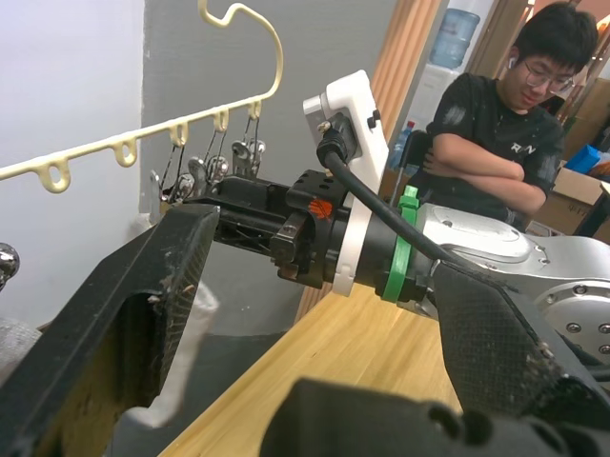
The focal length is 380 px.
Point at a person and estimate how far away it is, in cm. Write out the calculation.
Pixel: (500, 124)
Edge pixels: (447, 87), (559, 122)
Span in the image = sqrt((559 - 447)^2 + (122 - 87)^2) = 117 px
Physical span ≈ 33.2 cm
Distance = focal length * physical span / span in the image = 380 * 33.2 / 117 = 107.8 cm
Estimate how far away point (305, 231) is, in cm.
19.5
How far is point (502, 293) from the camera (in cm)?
7.7
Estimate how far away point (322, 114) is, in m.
0.176
